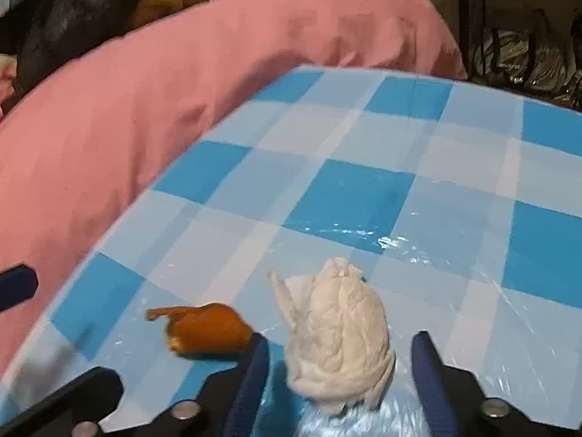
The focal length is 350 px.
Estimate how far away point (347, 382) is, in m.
0.117
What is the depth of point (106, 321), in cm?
16.5
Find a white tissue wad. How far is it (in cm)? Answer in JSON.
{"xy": [340, 361], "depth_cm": 12.0}
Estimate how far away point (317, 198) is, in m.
0.197
